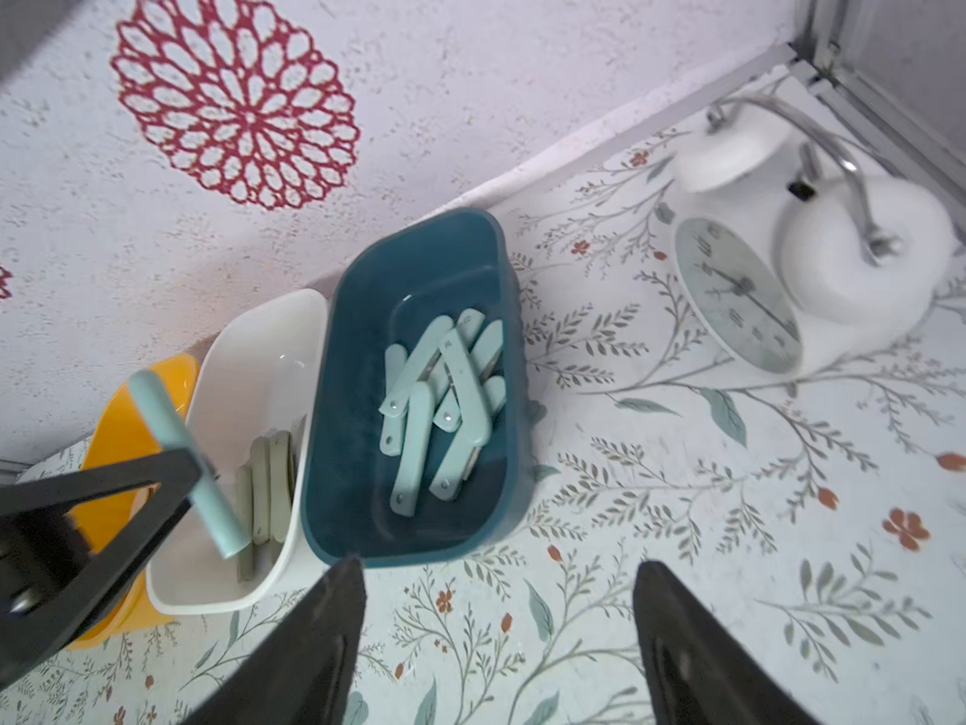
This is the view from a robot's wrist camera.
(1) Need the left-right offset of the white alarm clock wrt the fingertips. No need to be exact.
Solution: 11 cm to the right
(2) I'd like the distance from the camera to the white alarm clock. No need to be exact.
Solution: 15 cm
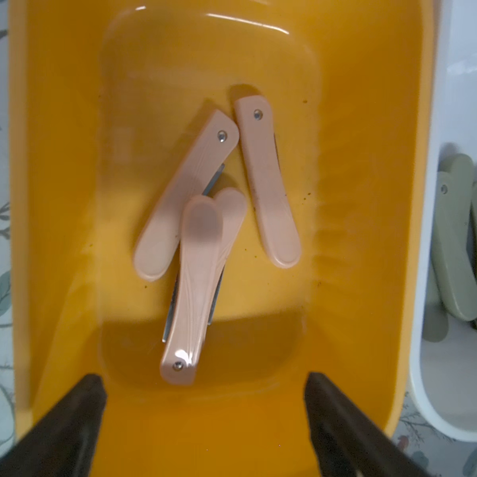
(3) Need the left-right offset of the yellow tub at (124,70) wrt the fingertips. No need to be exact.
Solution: 4 cm to the left
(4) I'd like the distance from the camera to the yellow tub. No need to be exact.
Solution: 14 cm
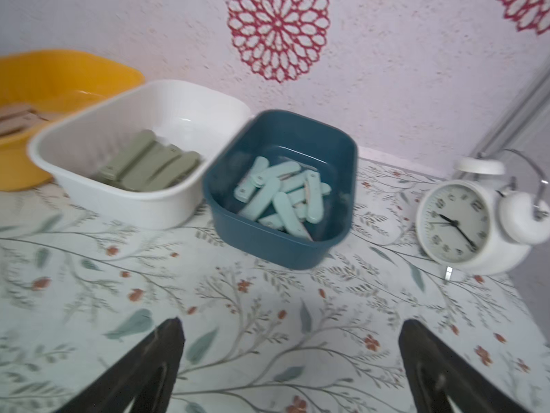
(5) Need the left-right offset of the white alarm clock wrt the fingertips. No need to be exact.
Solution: 21 cm to the right
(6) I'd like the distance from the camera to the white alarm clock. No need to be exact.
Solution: 26 cm
